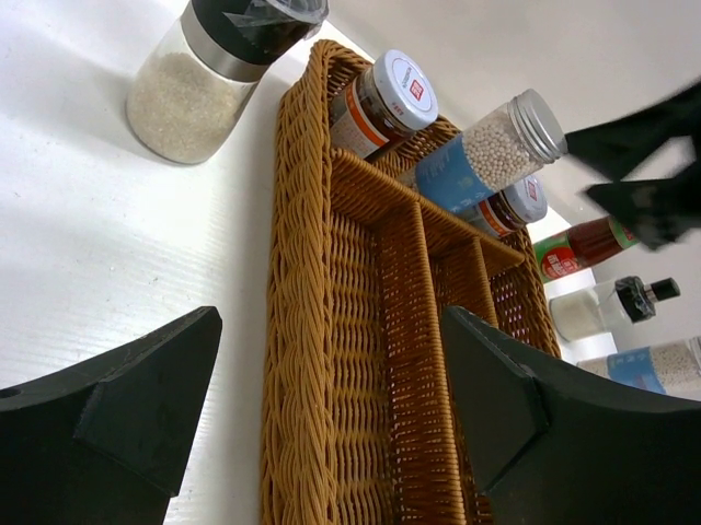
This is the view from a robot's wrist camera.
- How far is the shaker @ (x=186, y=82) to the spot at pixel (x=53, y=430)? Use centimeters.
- About 21.0 cm
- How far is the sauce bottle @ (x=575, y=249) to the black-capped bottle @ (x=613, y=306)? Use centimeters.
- About 10.9 cm
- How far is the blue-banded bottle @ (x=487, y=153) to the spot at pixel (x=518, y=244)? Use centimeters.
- About 16.1 cm
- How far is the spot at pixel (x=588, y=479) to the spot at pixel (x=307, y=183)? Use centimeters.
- About 23.2 cm
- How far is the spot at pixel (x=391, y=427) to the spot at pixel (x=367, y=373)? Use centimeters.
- About 4.0 cm
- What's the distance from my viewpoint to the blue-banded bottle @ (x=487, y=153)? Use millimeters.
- About 328 mm
